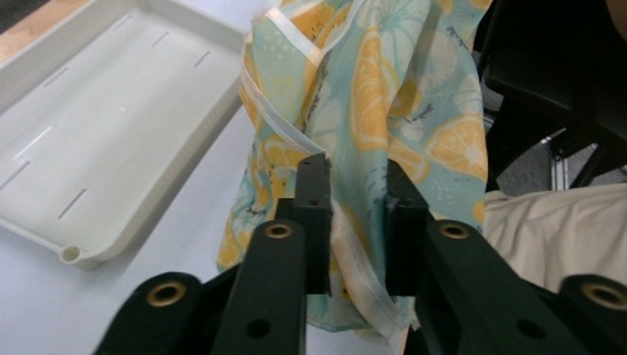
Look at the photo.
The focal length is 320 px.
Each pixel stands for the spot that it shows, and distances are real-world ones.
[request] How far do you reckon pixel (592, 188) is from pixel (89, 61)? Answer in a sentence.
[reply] They're about 0.621 m apart.
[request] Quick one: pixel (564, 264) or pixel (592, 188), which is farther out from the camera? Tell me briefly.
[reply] Looks like pixel (592, 188).
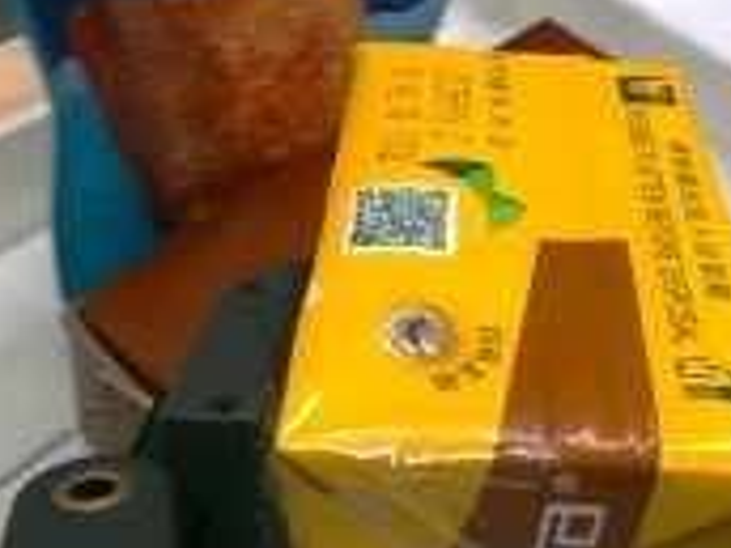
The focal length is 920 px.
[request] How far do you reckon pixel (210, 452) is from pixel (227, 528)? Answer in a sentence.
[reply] They're about 0.007 m apart.
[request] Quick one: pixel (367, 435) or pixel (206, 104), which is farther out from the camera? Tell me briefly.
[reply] Looks like pixel (206, 104).
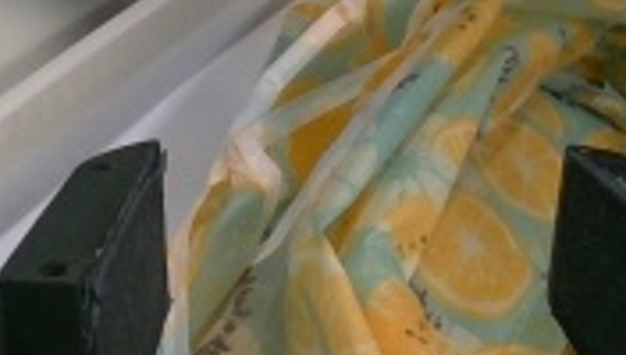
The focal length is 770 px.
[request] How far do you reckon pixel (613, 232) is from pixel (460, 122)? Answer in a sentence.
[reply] They're about 0.112 m apart.
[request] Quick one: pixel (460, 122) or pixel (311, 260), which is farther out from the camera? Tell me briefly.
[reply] Looks like pixel (460, 122).
